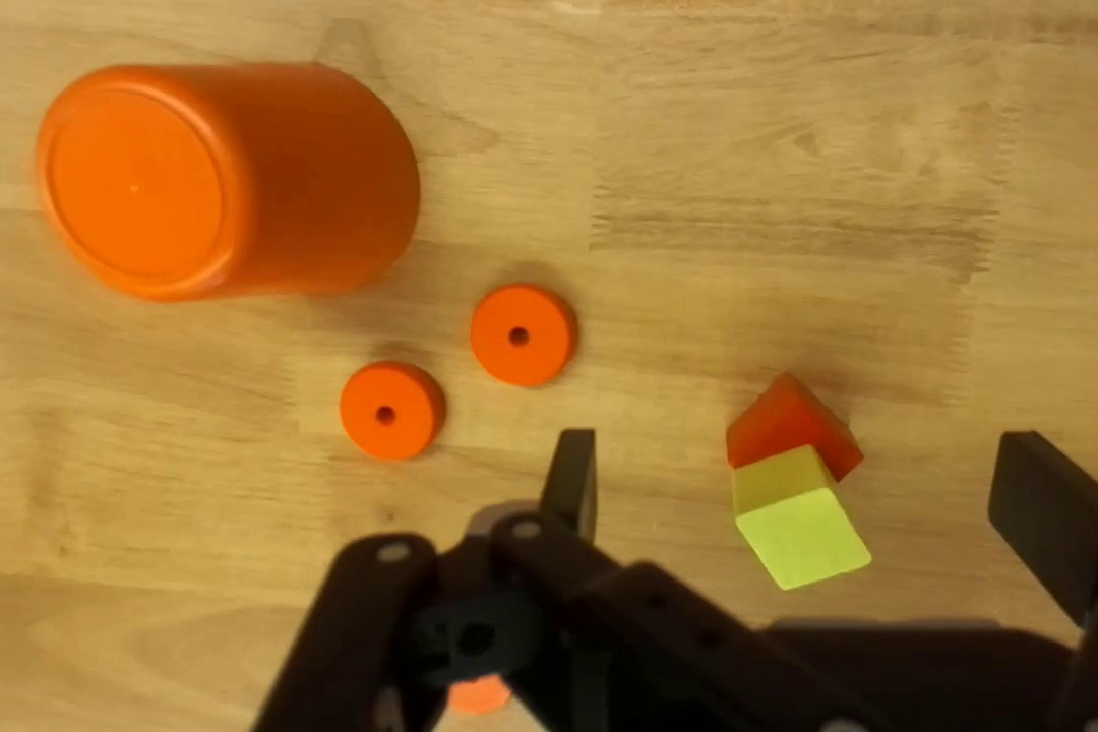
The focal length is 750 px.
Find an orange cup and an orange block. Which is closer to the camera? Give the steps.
Orange cup: at (240, 184), depth ≈ 18.3 cm
Orange block: at (783, 422), depth ≈ 24.0 cm
Comparison: 18.3 < 24.0
Closer to the camera: orange cup
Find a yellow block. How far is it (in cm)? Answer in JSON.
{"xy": [798, 529], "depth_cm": 21.4}
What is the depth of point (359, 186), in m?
0.23
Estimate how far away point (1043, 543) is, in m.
0.14
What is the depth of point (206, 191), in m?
0.18
